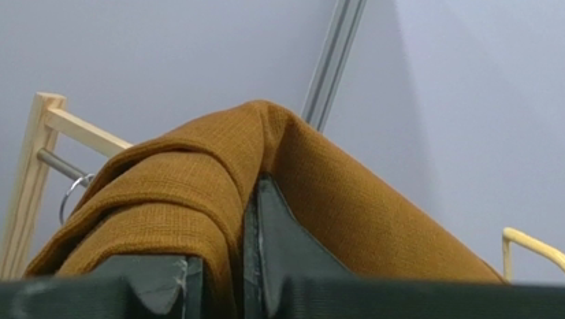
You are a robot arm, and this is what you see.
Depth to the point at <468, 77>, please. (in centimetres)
84.2 centimetres
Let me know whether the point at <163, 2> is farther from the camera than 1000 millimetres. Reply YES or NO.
NO
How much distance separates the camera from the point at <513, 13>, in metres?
0.809 metres
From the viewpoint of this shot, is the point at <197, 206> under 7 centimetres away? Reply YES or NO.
NO
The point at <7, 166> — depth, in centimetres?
58.2 centimetres
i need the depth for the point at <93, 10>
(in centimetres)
59.2 centimetres
